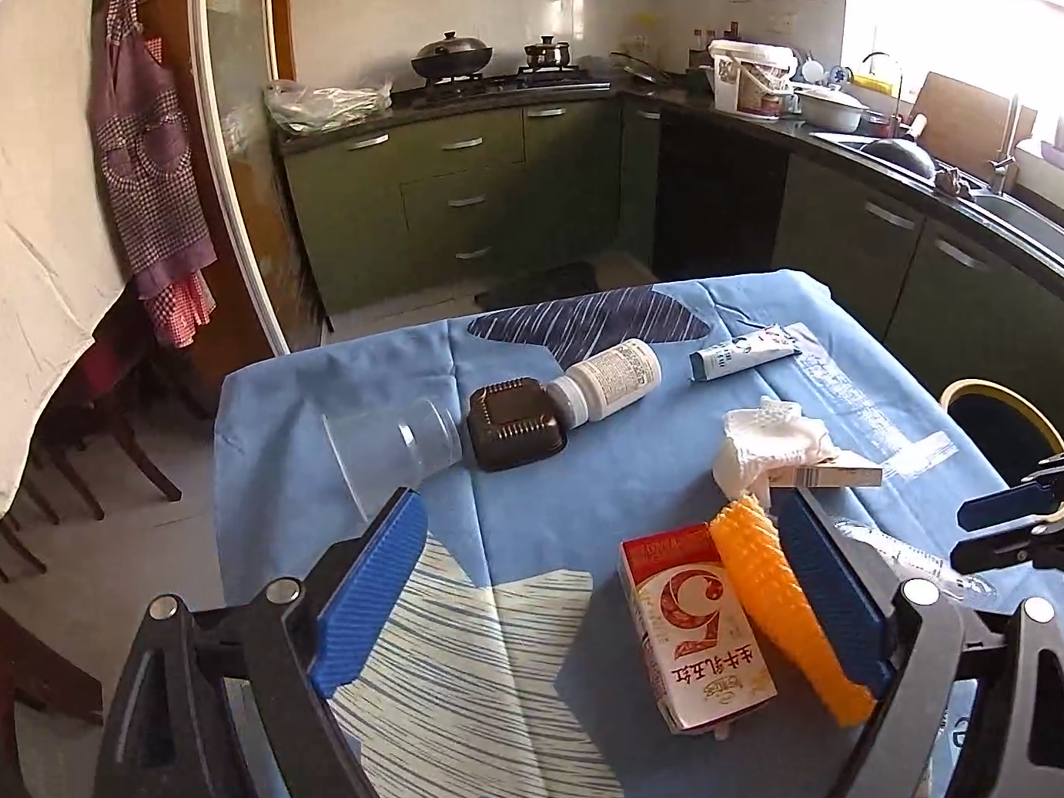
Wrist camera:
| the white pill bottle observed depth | 35.7 cm. |
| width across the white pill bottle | 4.4 cm. |
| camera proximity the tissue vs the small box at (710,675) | The small box. |
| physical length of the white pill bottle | 8.8 cm. |
